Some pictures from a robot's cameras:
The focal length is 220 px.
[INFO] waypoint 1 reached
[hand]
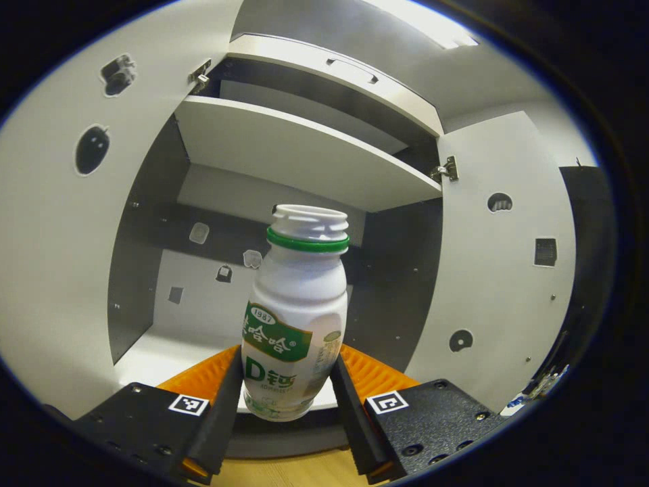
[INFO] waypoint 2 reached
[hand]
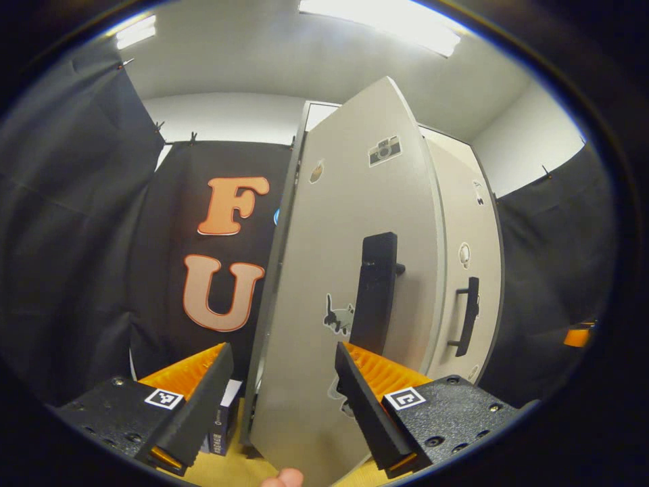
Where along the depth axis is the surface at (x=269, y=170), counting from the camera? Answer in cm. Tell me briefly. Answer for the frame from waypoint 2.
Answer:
The surface at (x=269, y=170) sits 87.3 cm from the camera.
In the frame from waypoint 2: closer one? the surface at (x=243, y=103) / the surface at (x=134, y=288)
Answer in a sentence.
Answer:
For the surface at (x=243, y=103) versus the surface at (x=134, y=288), closer to the camera is the surface at (x=134, y=288).
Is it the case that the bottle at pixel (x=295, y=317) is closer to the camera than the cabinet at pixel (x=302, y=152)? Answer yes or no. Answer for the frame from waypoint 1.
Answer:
Yes
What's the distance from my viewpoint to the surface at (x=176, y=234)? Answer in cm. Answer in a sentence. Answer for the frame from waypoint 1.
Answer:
The camera sees the surface at (x=176, y=234) at a depth of 39.7 cm.
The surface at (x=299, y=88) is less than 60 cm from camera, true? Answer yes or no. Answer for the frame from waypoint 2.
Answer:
No
